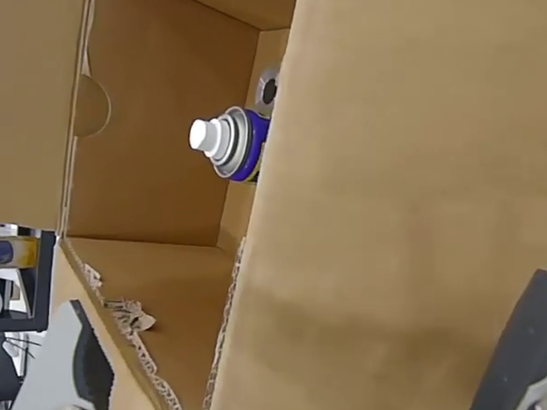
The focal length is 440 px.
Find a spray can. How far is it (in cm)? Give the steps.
Location: (233, 138)
Endpoints: (219, 174), (234, 108)
Span in the image = √((234 − 219)² + (174 − 108)²) = 68 px
Physical span ≈ 4.1 cm
Distance from the camera = focal length × physical span / span in the image = 440 × 4.1 / 68 = 26.5 cm
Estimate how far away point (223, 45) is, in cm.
40.9
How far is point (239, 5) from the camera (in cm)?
35.0
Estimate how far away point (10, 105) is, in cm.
34.7
